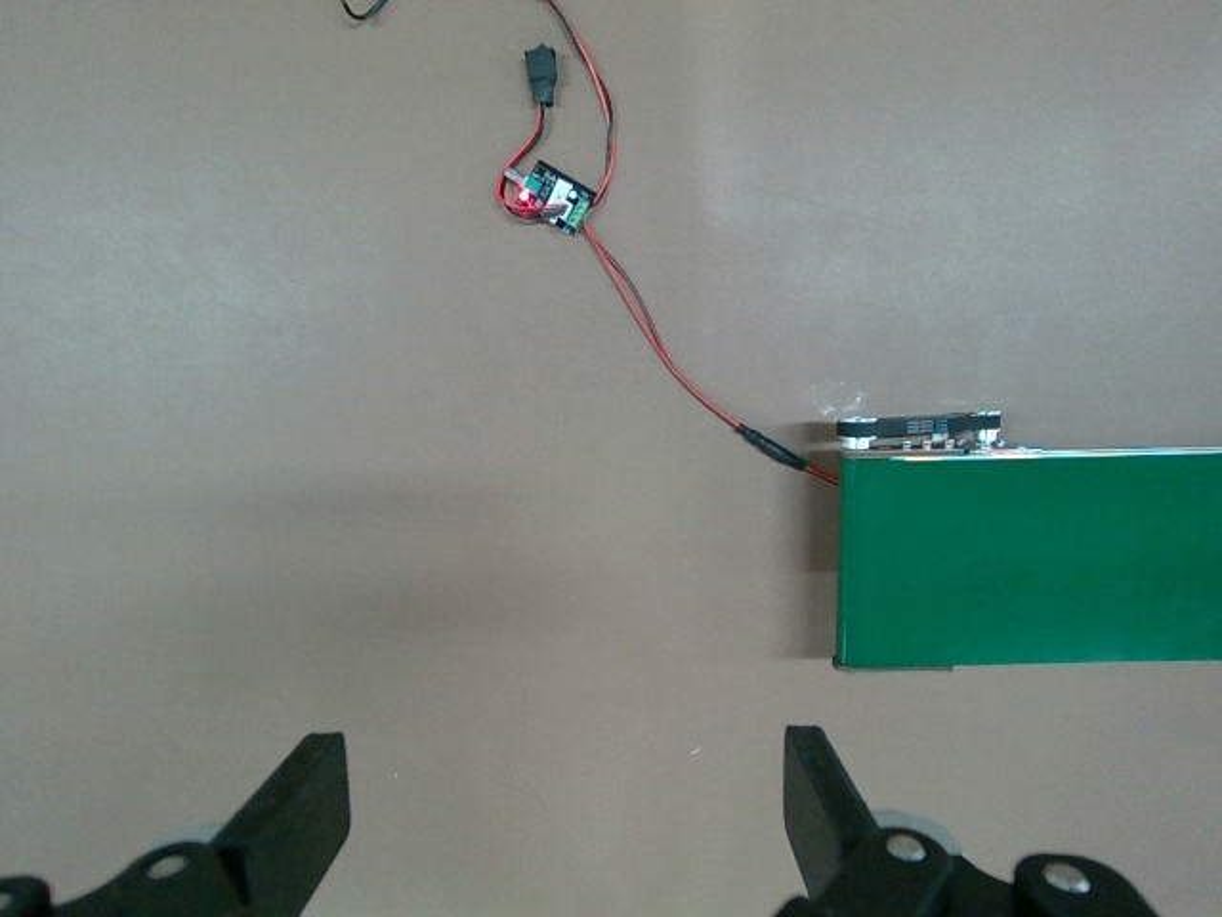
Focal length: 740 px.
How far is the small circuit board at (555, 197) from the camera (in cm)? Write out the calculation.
Physical size ≈ 5.0 cm
Edges: (526, 180), (585, 215)
Apparent size = sqrt((585 - 526)^2 + (215 - 180)^2) = 69 px
Depth = focal length * physical size / apparent size = 740 * 5.0 / 69 = 53.6 cm
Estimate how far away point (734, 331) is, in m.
0.555
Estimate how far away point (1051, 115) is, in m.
0.524
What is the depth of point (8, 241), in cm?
55.8
